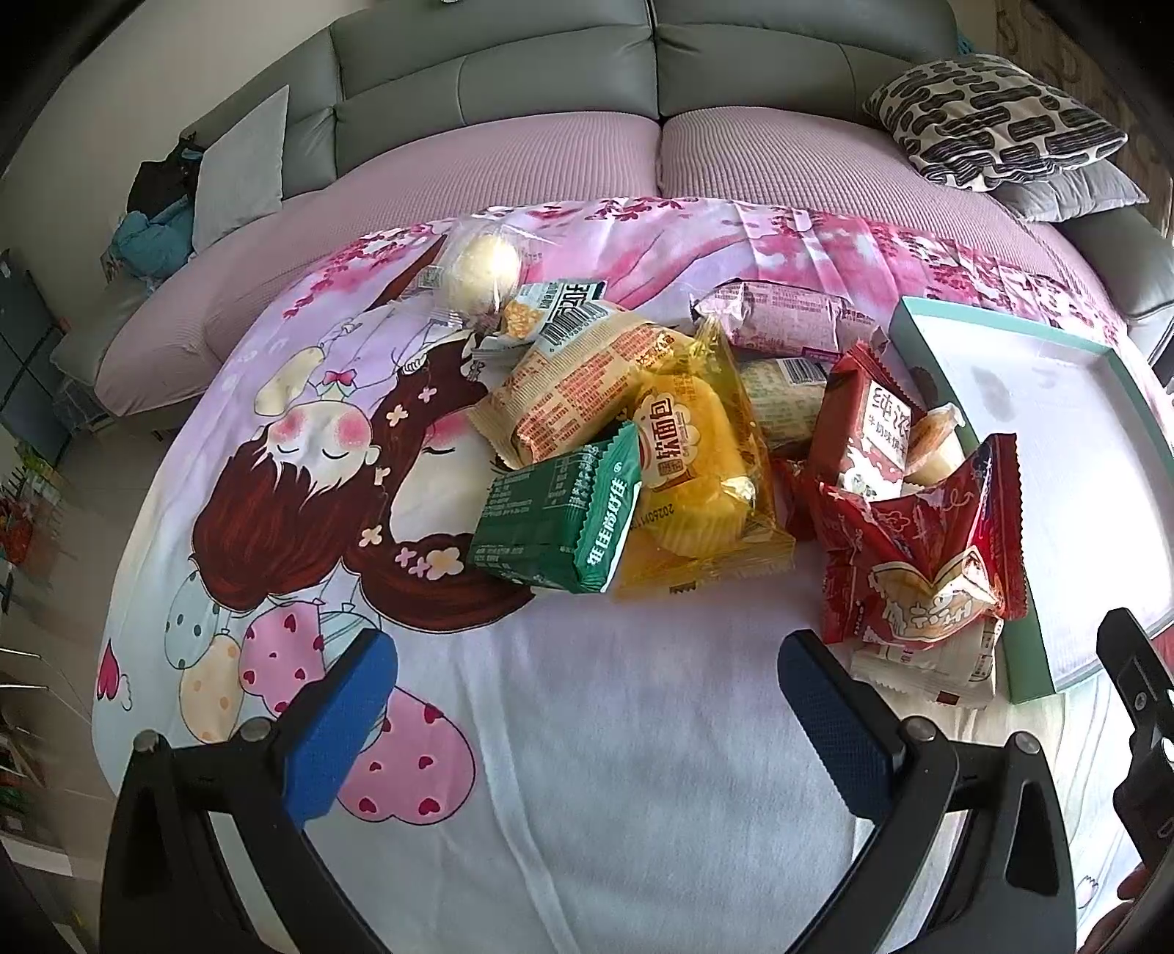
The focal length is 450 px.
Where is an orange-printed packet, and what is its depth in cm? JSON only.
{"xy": [579, 396], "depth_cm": 19.0}
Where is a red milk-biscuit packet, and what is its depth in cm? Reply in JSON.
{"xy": [866, 434], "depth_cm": 15.3}
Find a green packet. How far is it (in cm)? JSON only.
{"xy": [557, 514], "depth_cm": 13.9}
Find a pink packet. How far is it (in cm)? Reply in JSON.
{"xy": [785, 323], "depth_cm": 18.8}
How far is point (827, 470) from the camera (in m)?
0.152
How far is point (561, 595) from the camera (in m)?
0.179
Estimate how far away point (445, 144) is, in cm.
60.3
